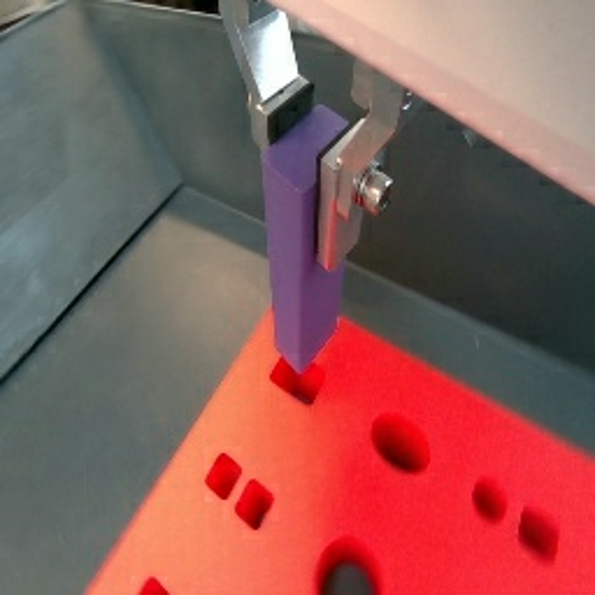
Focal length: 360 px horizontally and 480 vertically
Which of the spot at (275, 142) and the spot at (319, 445) is at the front, depth-wise?
Pretty sure it's the spot at (275, 142).
Camera distance of the spot at (40, 568)?
Roughly 26.2 centimeters.
Measured from the camera, is the spot at (503, 80) farther than the spot at (59, 512)? Reply YES or NO.
NO.
